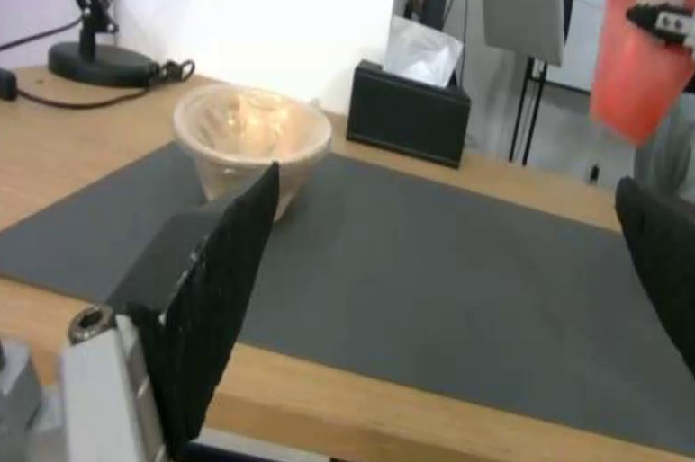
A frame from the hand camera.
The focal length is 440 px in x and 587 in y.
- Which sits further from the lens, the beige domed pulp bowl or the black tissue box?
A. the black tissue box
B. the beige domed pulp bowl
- A. the black tissue box
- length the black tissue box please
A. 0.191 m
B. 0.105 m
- A. 0.191 m
